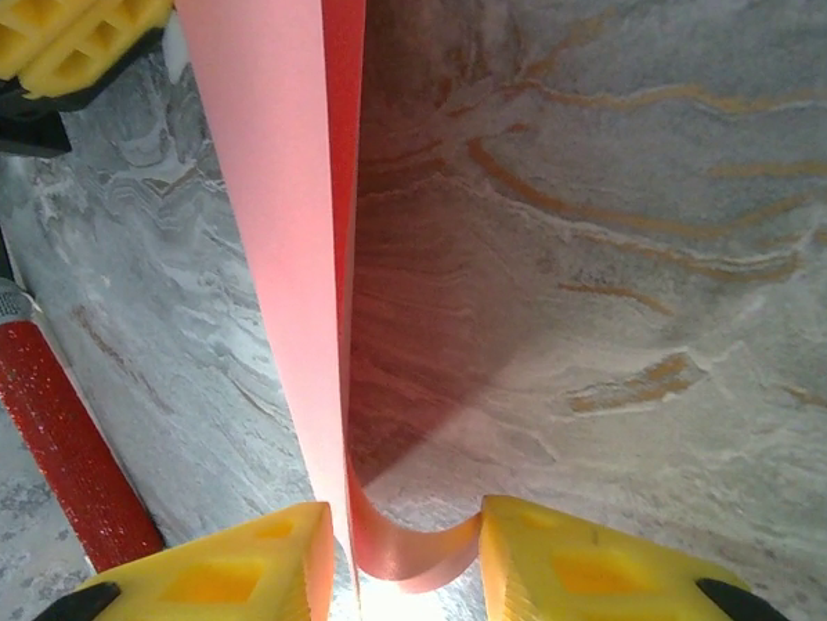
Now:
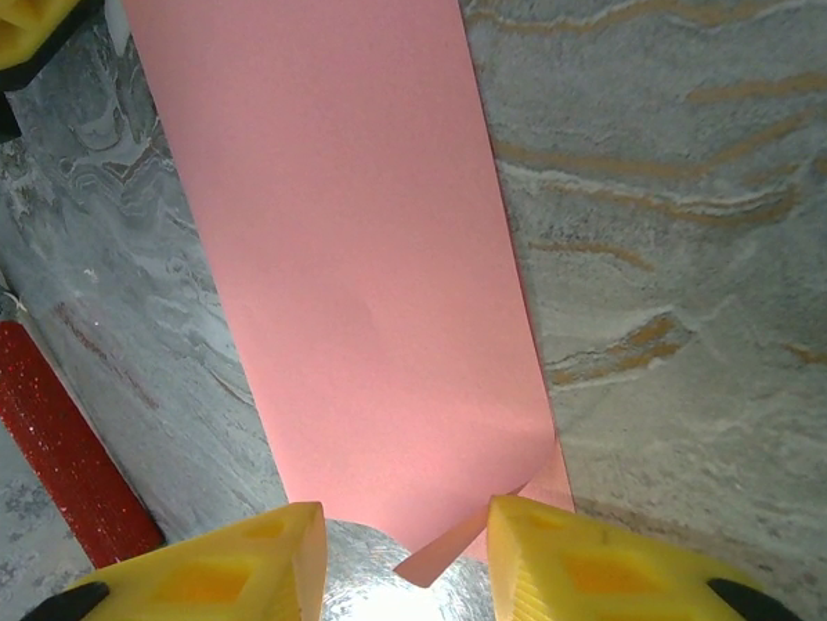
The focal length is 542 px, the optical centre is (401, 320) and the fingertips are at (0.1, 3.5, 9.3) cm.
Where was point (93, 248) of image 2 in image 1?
[122, 256]
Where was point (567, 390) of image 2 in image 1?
[586, 417]
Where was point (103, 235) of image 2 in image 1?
[134, 246]
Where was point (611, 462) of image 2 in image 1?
[624, 484]
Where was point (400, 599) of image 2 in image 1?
[405, 605]
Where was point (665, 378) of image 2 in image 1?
[677, 410]
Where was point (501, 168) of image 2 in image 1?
[538, 215]
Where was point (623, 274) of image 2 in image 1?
[644, 317]
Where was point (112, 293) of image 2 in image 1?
[137, 301]
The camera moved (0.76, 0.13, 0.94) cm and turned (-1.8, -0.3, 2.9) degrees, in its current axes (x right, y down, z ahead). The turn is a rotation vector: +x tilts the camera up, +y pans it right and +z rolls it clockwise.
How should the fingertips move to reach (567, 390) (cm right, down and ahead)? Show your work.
Match in image 1: (586, 417)
Lens distortion: small
With the camera's turn undone = (586, 417) rotated by (1.8, 0.3, -2.9) degrees = (593, 390)
Disparity in x = 593 − 567 = 26 px
Pixels from centre = 593 − 401 = 192 px
Depth = (focal length × move right − pixels from centre × move ahead) / disparity = (542 × 0.76 − 192 × 0.94) / 26 = (411.92 − 180.48) / 26 = 231.44 / 26 = 8.9 cm
Right of the camera = (x − centre x) × depth / focal length = (567 − 401) × 8.9 / 542 = 2.7 cm
Down from the camera = (y − centre y) × depth / focal length = (390 − 320) × 8.9 / 542 = 1.1 cm
Offset = (right, down, depth) − fingertips = (2.7, 1.1, 8.9) − (0.1, 3.5, 9.3) = (2.6, -2.4, -0.4) cm
Between the fingers? no
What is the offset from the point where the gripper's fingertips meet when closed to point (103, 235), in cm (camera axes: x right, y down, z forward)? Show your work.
Match in image 1: (134, 246)
Lens distortion: small, but the point shifts too little to triangulate reliably
Depth by eye ≈ 21.2 cm
Right of the camera = (x − centre x) × depth / focal length = (103 − 401) × 21.2 / 542 = -11.7 cm
Down from the camera = (y − centre y) × depth / focal length = (235 − 320) × 21.2 / 542 = -3.3 cm
Offset = (right, down, depth) − fingertips = (-11.7, -3.3, 21.2) − (0.1, 3.5, 9.3) = (-11.8, -6.8, 11.9) cm
Between the fingers? no
